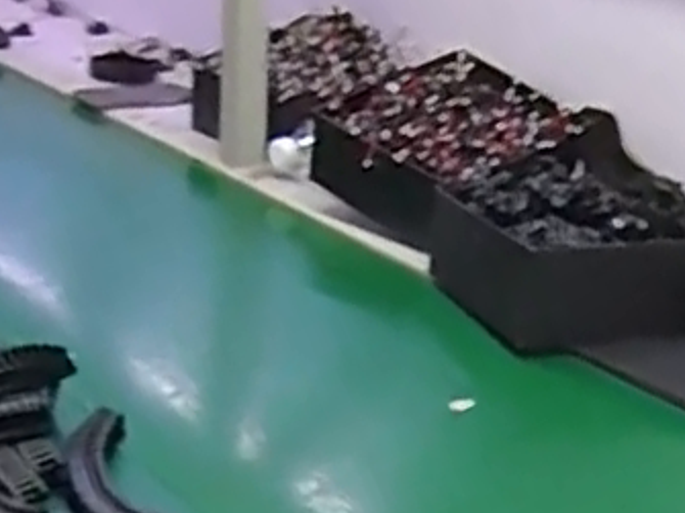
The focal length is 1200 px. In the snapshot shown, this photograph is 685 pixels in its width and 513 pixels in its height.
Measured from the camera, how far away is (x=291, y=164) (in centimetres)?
140.0

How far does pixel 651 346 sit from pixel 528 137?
0.321 metres

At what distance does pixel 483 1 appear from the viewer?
5.368 feet

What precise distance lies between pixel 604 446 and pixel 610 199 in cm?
22.1

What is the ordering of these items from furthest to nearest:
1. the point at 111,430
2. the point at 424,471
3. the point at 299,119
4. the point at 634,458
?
1. the point at 299,119
2. the point at 424,471
3. the point at 634,458
4. the point at 111,430

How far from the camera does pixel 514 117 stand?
127.5 centimetres

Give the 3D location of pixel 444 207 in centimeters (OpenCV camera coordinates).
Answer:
(9.4, -4.5, 109.7)

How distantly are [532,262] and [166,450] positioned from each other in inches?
17.49

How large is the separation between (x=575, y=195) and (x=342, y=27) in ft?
1.840

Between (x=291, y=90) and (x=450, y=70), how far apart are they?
0.246 m

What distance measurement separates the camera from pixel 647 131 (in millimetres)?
1706

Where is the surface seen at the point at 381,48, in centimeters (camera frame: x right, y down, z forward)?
(5.0, -26.6, 154.0)

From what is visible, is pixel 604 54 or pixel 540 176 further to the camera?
pixel 604 54

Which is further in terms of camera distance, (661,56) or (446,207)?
(661,56)

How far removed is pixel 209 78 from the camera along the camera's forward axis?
5.173 feet

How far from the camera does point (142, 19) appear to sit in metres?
2.873

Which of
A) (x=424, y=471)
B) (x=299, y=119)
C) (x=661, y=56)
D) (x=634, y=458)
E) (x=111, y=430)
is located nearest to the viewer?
(x=111, y=430)

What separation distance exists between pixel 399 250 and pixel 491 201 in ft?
0.531

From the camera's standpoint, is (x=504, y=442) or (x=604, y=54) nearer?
(x=504, y=442)

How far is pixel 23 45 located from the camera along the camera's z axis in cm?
201.5

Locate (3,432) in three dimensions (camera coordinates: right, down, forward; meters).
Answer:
(-0.211, 0.110, 0.760)

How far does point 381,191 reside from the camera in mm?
1167

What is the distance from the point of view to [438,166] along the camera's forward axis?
1.179m
